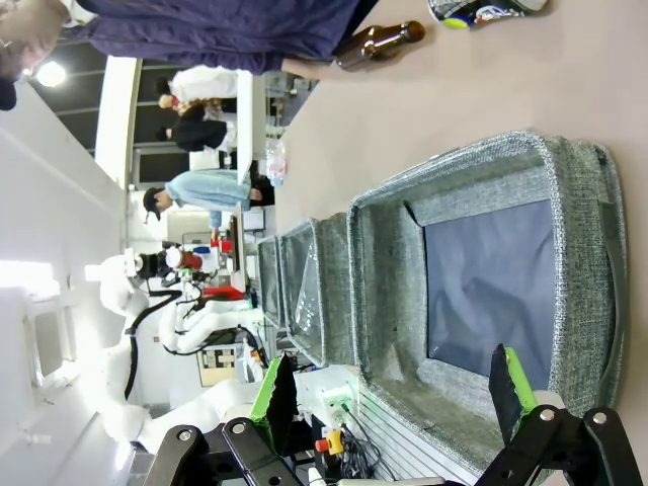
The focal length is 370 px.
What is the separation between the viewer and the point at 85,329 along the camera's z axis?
3422 mm

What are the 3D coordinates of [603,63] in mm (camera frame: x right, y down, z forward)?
(193, -129, 170)

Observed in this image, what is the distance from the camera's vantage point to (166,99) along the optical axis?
13.399 feet

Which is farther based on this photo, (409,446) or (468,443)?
(409,446)

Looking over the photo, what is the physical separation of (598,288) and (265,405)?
19.3 centimetres

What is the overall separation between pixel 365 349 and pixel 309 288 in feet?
1.131

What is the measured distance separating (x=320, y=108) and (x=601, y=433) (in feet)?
2.434

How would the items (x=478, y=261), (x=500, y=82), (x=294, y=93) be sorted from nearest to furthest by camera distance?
(x=500, y=82), (x=478, y=261), (x=294, y=93)

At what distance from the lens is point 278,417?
0.102m

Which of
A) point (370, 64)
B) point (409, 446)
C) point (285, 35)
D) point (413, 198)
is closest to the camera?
point (413, 198)

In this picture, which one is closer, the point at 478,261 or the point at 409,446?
the point at 478,261

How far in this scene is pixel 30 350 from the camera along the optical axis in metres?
2.151

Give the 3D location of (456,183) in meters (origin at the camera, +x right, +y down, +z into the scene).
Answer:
(0.124, -0.064, 0.315)

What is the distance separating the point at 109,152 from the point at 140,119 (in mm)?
753

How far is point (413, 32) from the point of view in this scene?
1.134ft

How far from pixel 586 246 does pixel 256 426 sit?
190mm

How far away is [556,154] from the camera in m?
0.159

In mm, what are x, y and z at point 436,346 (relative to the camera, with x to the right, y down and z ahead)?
(132, 104, 390)

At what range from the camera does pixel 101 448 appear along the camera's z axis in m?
3.078

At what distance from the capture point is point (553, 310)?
24.1cm

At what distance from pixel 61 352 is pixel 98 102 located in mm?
4068

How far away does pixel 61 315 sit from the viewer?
9.382 feet

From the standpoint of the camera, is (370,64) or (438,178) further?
(370,64)
